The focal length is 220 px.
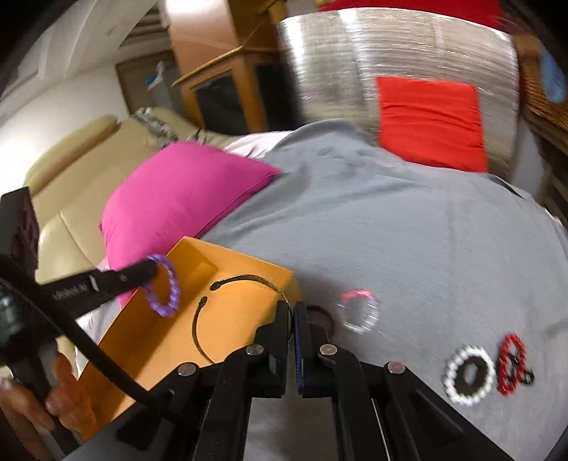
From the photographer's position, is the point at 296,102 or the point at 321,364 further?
the point at 296,102

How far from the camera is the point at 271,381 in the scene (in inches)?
2.67

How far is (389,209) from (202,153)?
0.406m

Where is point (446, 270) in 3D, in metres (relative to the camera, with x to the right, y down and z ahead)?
(0.226, 0.031, 0.250)

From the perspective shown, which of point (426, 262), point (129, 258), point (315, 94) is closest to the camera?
point (426, 262)

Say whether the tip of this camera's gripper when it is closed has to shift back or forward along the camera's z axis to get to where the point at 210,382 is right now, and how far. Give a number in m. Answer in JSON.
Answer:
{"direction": "back", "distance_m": 0.066}

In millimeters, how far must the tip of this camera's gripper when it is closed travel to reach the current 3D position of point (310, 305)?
147

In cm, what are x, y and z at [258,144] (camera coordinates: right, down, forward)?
(-8.6, -31.5, 60.0)

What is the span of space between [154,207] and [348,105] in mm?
858

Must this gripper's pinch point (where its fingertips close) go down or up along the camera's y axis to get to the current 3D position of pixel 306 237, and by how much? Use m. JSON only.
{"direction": "up", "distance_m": 0.055}

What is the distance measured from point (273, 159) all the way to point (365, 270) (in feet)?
1.217

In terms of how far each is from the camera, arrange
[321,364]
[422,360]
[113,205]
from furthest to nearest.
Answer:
1. [113,205]
2. [422,360]
3. [321,364]

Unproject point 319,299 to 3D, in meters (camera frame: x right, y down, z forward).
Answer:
(0.041, 0.066, 0.272)

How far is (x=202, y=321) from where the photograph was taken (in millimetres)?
264

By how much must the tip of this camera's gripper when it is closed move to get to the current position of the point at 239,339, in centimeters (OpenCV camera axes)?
(-5.8, 7.0, 10.8)

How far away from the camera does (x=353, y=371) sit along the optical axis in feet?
0.208

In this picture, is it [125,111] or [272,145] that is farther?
[125,111]

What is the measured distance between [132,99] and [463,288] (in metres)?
4.773

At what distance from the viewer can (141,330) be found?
0.798 ft

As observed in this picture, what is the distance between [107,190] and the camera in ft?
1.593

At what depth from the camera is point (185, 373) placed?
6.1cm

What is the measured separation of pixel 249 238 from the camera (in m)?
0.381

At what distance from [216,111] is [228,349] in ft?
3.186

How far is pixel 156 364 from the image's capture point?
222 mm

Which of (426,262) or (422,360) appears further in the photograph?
(426,262)

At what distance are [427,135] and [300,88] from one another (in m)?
0.585

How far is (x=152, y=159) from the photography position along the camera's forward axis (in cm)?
44.7
